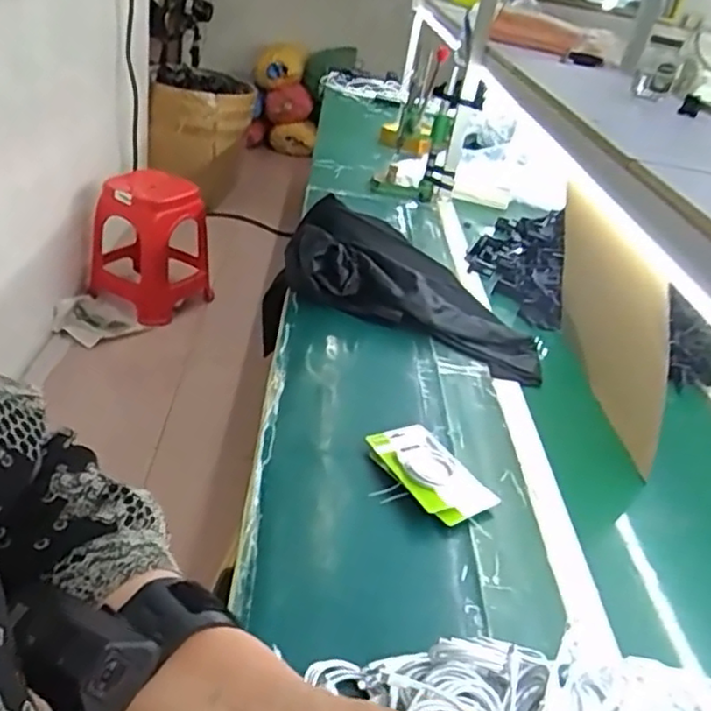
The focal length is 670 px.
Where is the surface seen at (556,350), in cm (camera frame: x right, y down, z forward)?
(43.3, -1.0, 145.2)

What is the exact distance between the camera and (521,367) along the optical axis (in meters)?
1.25

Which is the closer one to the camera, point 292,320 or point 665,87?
point 292,320

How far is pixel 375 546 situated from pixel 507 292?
32.82 inches

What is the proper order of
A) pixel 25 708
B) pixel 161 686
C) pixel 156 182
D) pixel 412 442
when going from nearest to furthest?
pixel 25 708
pixel 161 686
pixel 412 442
pixel 156 182

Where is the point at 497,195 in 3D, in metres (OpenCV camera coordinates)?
(0.441, -0.495, 2.085)

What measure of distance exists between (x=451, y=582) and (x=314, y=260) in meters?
0.72

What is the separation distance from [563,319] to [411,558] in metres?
0.75

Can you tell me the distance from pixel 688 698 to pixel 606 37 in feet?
5.54

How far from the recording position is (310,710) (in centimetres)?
24.8

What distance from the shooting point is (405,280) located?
4.521ft

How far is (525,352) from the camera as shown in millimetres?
1291

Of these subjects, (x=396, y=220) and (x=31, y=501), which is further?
(x=396, y=220)

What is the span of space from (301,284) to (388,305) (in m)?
0.18

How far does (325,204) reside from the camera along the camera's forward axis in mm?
1419

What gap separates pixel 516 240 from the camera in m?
1.69

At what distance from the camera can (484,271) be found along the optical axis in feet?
5.37

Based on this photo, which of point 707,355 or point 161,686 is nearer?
point 161,686

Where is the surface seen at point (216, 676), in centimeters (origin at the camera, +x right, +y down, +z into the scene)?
(-5.3, 12.3, 25.9)

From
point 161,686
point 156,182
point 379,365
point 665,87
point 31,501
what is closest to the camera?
point 161,686

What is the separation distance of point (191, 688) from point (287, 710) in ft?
0.13

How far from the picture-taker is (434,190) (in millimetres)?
2032

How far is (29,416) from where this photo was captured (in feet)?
1.10
